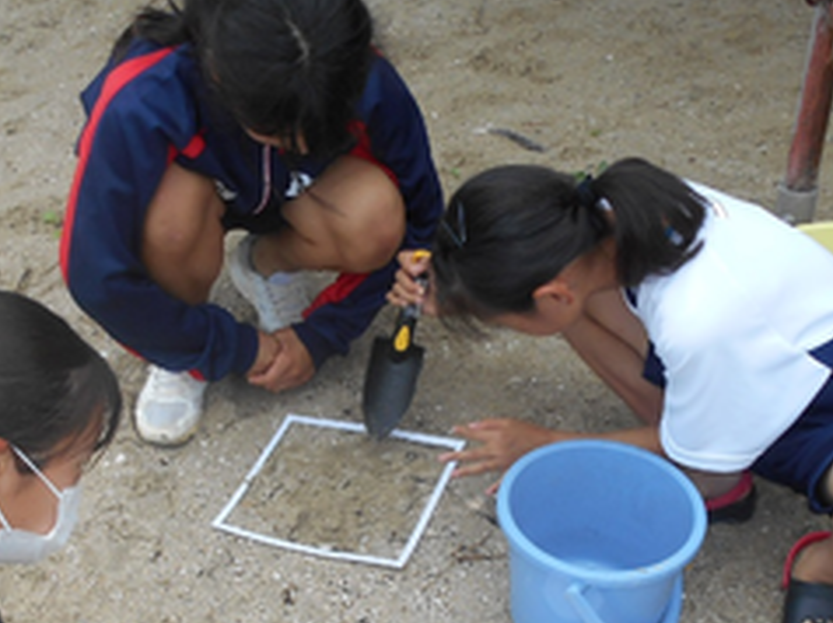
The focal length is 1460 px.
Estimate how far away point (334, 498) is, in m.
2.15
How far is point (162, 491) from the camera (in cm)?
219.4
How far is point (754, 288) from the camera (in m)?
1.76
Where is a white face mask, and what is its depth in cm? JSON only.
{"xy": [26, 537], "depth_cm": 150.2}
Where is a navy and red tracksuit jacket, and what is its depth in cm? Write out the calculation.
Location: (250, 187)
Endpoints: (64, 215), (439, 190)
Size in the image = √((439 - 64)² + (215 - 190)²) = 376 px
Actual size ≈ 52.7 cm
Distance from the camera = focal length × actual size / size in the image = 1460 × 52.7 / 376 = 204.6 cm
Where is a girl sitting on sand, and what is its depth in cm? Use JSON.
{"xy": [715, 369], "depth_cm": 176.3}
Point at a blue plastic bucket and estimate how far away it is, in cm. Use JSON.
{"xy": [596, 547], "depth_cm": 199.3}
